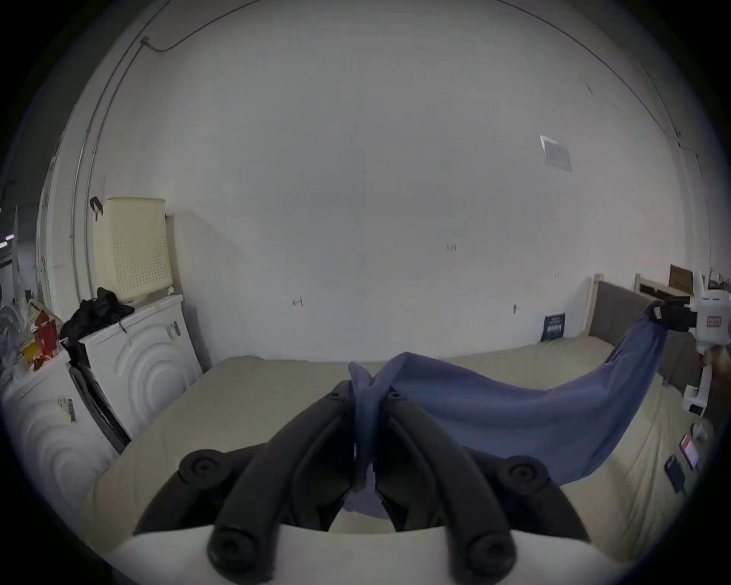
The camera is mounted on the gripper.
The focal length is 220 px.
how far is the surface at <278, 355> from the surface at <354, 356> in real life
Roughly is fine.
37 cm.
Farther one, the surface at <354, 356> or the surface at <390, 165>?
The surface at <354, 356>.
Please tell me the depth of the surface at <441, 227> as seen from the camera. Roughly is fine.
78 cm.
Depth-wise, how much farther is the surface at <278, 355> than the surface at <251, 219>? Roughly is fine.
15 cm.
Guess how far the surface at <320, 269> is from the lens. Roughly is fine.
84 cm.
